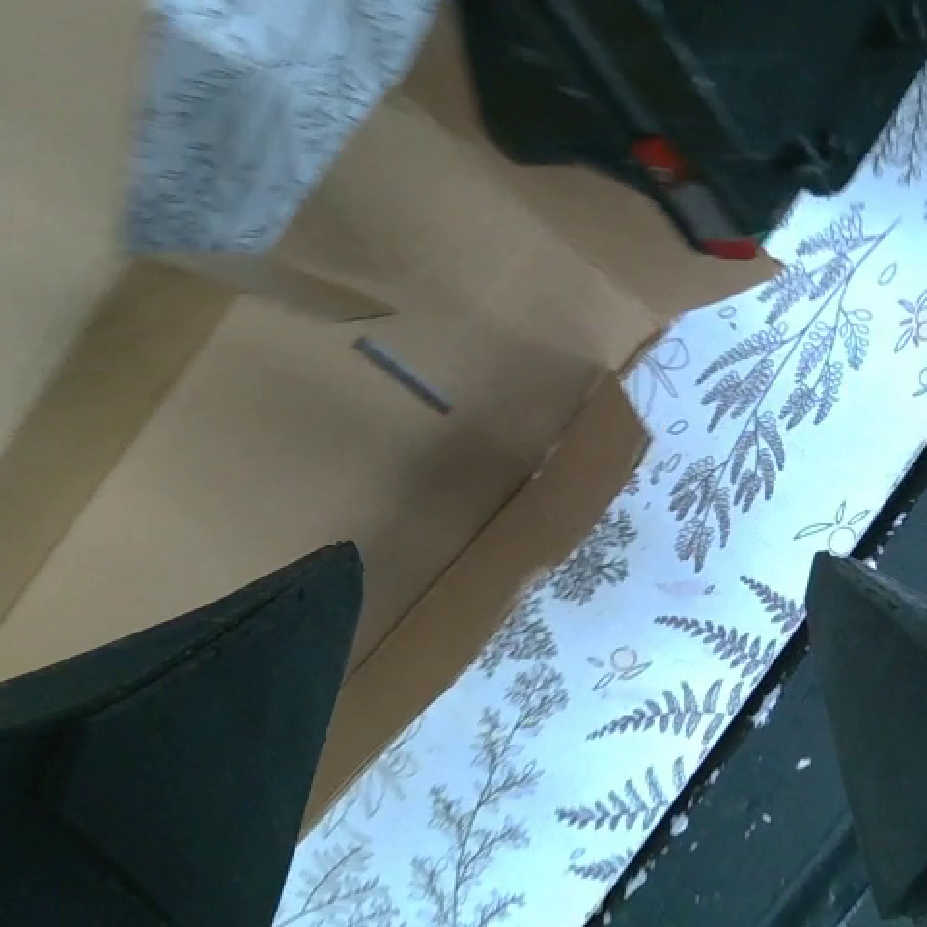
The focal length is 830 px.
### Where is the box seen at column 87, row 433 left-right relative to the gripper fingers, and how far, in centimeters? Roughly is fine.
Left by 12 centimeters

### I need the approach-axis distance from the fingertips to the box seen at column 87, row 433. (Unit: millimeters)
55 millimeters

